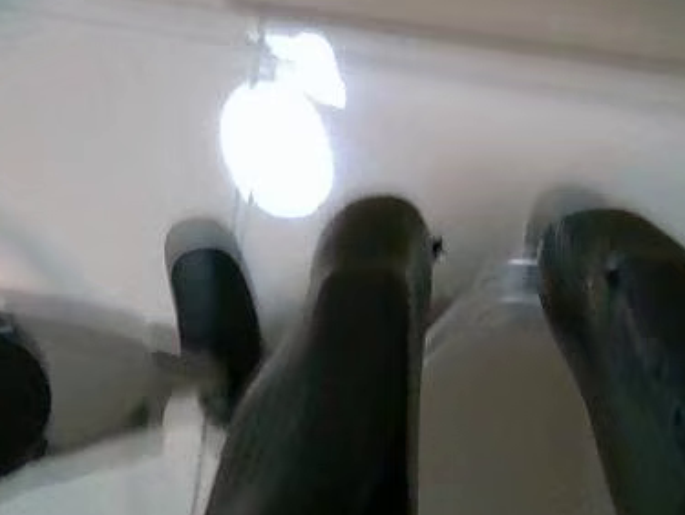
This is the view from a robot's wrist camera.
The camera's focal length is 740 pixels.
Estimate depth: pixel [271, 265].
698 mm.
Depth reading at pixel [225, 33]?
679 mm.
Give the depth of pixel [331, 70] relative to the camera.
649 mm.
Measure the straight-line distance from pixel [83, 4] to pixel [225, 33].
149 mm.
how far away is pixel [83, 4] from the camera in this shot
718 mm.
Which is at a greater distance from the camera, pixel [143, 415] or pixel [35, 342]?
Pixel [143, 415].
